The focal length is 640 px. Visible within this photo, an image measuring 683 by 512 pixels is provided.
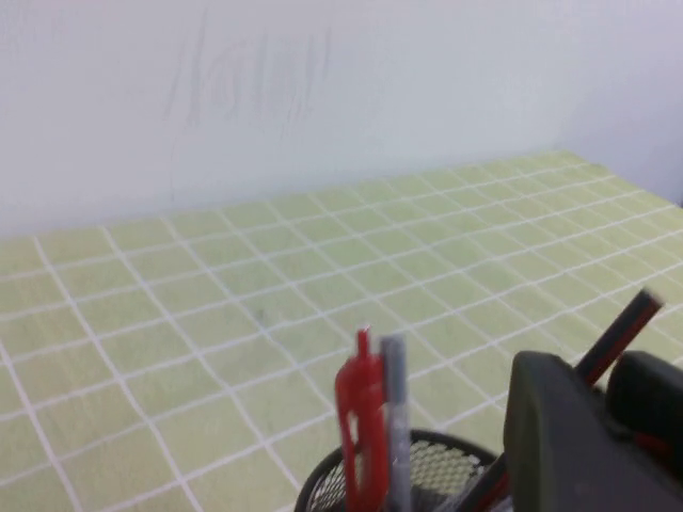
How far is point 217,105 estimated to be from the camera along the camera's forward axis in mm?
514

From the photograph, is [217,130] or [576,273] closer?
[217,130]

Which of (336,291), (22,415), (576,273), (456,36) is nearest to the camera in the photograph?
(22,415)

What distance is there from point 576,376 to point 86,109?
0.431m

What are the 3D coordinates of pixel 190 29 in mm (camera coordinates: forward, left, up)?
(467, 104, 170)

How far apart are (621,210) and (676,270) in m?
0.121

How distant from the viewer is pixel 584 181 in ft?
2.495

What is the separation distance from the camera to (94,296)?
1.421 ft

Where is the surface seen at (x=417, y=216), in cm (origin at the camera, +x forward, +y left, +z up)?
(61.1, -7.8, 4.7)

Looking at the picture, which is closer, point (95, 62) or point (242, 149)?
point (95, 62)

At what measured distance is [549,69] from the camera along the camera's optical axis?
2.420 ft

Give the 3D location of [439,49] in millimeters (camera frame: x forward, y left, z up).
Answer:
(621, -99, 206)

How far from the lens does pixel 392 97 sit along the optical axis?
0.619 m

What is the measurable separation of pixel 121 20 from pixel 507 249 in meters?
0.365

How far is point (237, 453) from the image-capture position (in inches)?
13.51

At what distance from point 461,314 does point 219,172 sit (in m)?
0.235

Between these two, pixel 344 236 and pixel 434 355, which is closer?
pixel 434 355

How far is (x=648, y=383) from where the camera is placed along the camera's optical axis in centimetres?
10.0

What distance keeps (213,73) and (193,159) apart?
72mm

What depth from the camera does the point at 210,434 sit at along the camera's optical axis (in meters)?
0.351

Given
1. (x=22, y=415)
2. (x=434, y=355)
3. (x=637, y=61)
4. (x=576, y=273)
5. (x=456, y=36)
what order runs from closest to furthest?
(x=22, y=415) → (x=434, y=355) → (x=576, y=273) → (x=456, y=36) → (x=637, y=61)

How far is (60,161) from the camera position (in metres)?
0.467

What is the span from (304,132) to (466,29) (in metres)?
0.194
